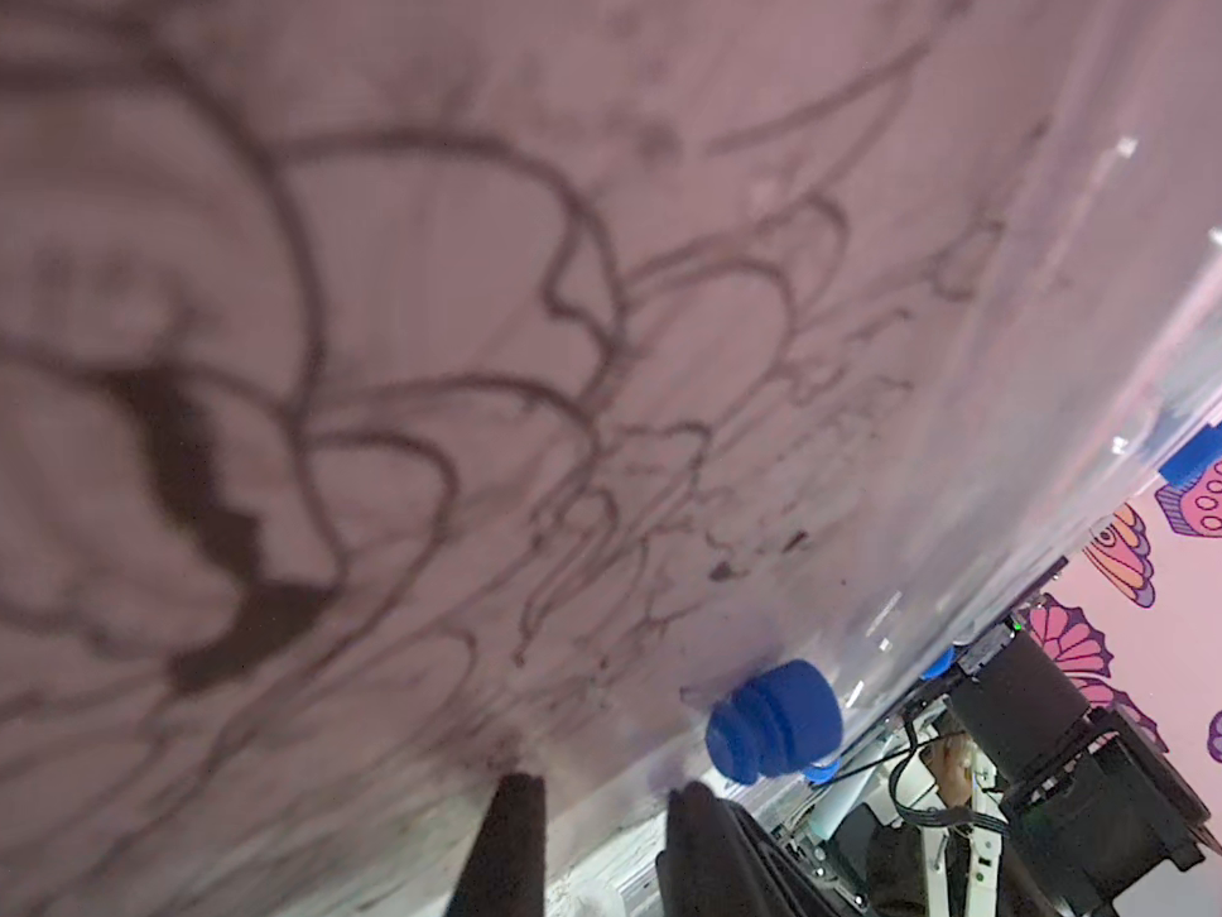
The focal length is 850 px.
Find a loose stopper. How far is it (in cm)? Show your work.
Location: (771, 724)
Edges: (705, 748), (838, 704)
Apparent span = √((838 − 705)² + (748 − 704)²) = 140 px
Physical span ≈ 2.3 cm
Distance = focal length × physical span / apparent span = 850 × 2.3 / 140 = 14.0 cm
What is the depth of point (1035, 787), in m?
0.45
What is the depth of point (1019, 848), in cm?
44.3
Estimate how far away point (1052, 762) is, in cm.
45.2
